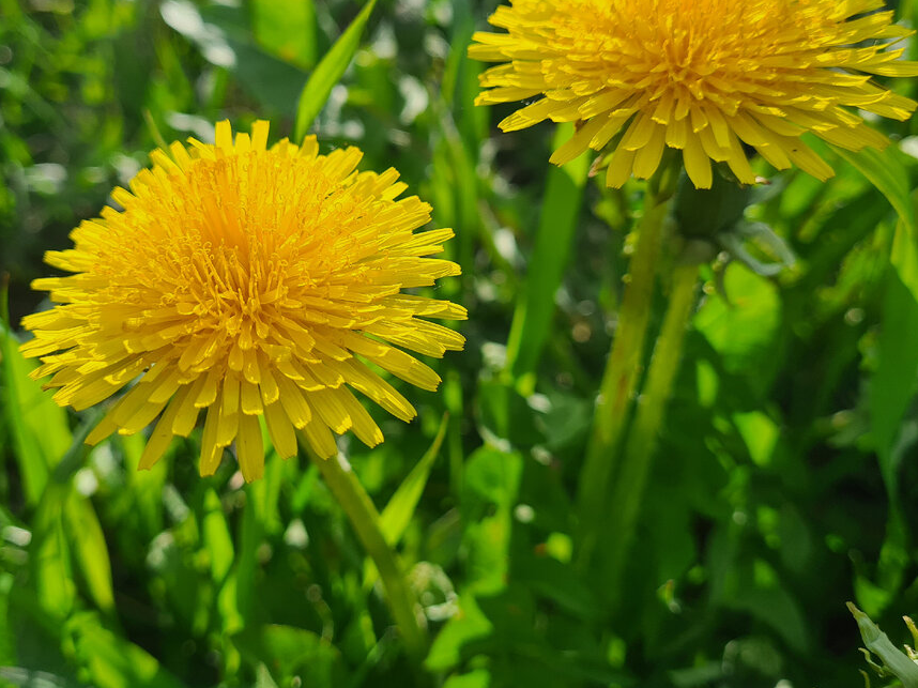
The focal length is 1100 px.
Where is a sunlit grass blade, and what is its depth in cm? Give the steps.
Pixel: (547, 261)
Endpoints: (518, 380), (572, 128)
Size in the image = √((572 - 518)² + (380 - 128)²) = 258 px
Real size ≈ 2.9 cm
Distance = focal length × real size / size in the image = 1100 × 2.9 / 258 = 12.4 cm
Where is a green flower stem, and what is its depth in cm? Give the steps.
Pixel: (622, 368)
Endpoints: (580, 565), (664, 168)
Size in the image = √((664 - 580)² + (565 - 168)²) = 406 px
Real size ≈ 4.0 cm
Distance = focal length × real size / size in the image = 1100 × 4.0 / 406 = 10.8 cm
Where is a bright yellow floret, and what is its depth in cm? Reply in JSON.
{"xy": [695, 49], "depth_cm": 9.2}
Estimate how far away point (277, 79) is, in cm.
15.7
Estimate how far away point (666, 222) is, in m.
0.101
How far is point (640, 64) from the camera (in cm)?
9.2
